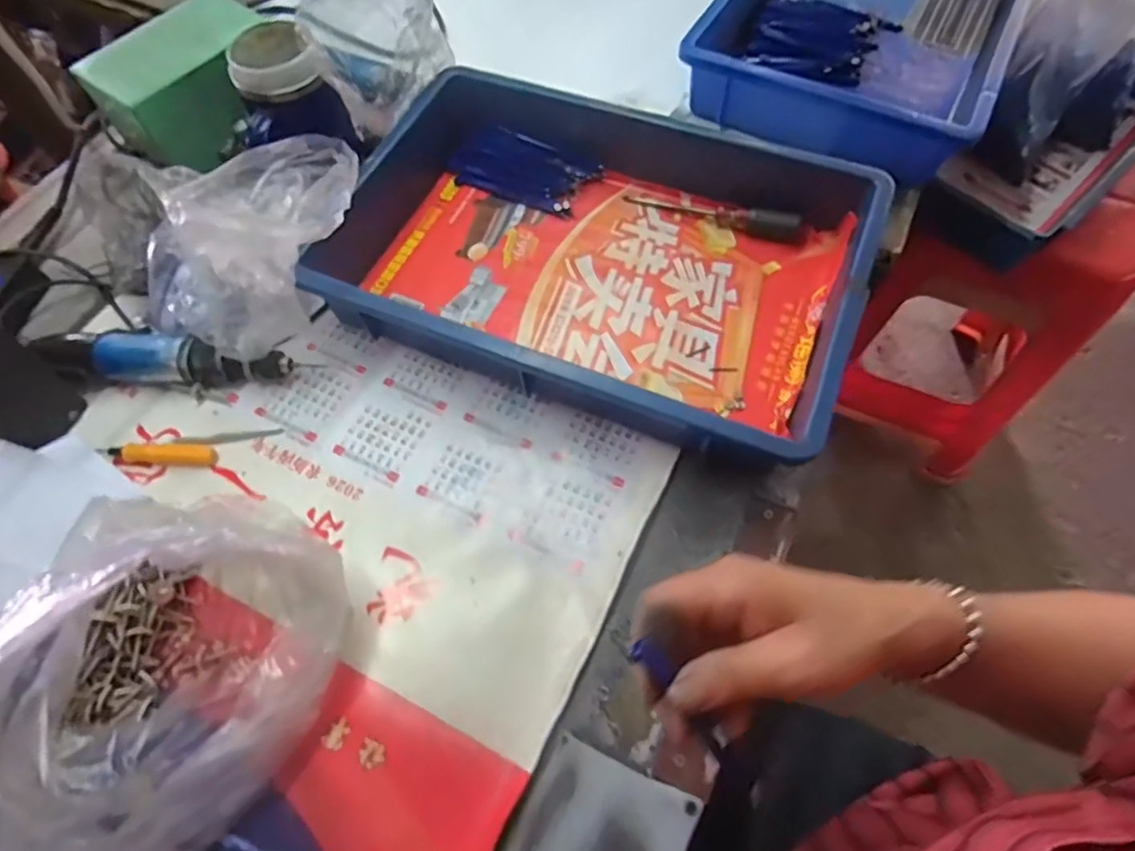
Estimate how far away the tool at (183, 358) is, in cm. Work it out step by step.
Edge pixels: (33, 350), (306, 365)
Physical size parallel to the image plane ≈ 22.8 cm
Size in the image = √((306 − 33)² + (365 − 350)²) = 273 px
Focal length ≈ 600 px
Distance = focal length × physical size / size in the image = 600 × 22.8 / 273 = 50.1 cm
